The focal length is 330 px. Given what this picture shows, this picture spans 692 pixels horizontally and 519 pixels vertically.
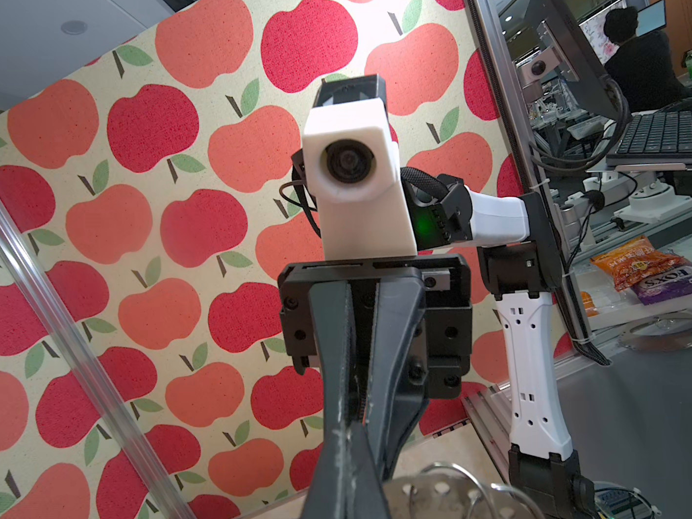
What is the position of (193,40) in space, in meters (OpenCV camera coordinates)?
(-0.288, -0.387, 0.609)

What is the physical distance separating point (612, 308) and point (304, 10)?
2.960ft

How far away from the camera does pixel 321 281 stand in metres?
0.163

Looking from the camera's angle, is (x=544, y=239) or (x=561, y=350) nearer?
(x=544, y=239)

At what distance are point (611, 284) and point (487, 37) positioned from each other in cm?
61.4

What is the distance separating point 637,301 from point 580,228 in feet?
0.802

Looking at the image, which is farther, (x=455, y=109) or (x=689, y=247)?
(x=689, y=247)

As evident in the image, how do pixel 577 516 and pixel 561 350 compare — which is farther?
pixel 561 350

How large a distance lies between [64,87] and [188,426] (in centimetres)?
71.7

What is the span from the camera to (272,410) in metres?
0.777

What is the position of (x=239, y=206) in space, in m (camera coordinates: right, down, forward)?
(-0.219, -0.104, 0.675)

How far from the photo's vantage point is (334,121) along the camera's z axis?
0.117 meters

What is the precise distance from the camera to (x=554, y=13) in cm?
48.2

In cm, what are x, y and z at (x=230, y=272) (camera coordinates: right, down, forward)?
(-24.8, 2.4, 70.4)

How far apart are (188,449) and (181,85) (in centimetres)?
75.7

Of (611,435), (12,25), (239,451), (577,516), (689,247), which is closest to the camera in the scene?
(577,516)

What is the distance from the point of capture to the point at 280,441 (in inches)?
31.27

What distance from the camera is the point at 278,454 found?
80.1 cm

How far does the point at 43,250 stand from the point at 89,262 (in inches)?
3.80

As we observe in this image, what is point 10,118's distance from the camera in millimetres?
634

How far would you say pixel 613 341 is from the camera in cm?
73.7

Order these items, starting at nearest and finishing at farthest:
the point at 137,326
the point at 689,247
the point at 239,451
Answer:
1. the point at 137,326
2. the point at 239,451
3. the point at 689,247

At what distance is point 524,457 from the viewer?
0.441 m
